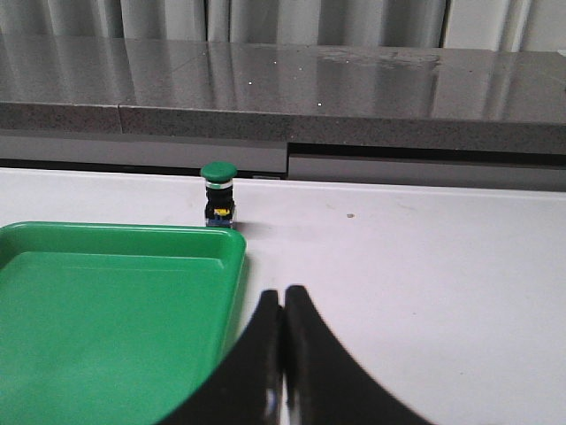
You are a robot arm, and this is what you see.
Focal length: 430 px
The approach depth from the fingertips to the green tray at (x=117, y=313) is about 21.6 cm.
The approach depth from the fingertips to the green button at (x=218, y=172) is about 33.0 cm.
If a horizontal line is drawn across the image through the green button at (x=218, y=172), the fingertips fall below it.
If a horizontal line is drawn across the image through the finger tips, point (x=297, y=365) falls below it.
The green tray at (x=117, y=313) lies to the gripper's left.
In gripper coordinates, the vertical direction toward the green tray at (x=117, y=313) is down.
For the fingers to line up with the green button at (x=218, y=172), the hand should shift 6.8 cm left.
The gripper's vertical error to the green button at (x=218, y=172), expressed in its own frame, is 5.7 cm down.
